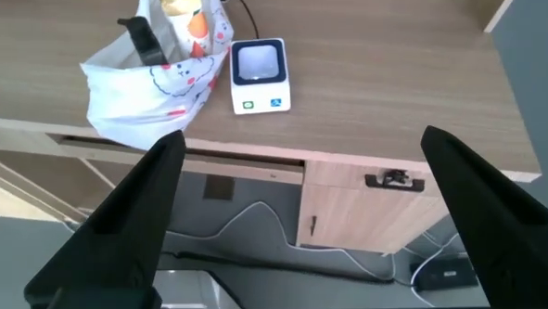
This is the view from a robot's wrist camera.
(1) What's the camera depth reading for the point at (19,241)? Tell me briefly.
Solution: That's 112.9 cm.
(2) Give the depth of the point at (109,104) relative to the camera. Tell me briefly.
Solution: Looks like 43.4 cm.
(3) Find the depth of the point at (295,167). Tell me briefly.
Solution: Somewhere near 57.1 cm.
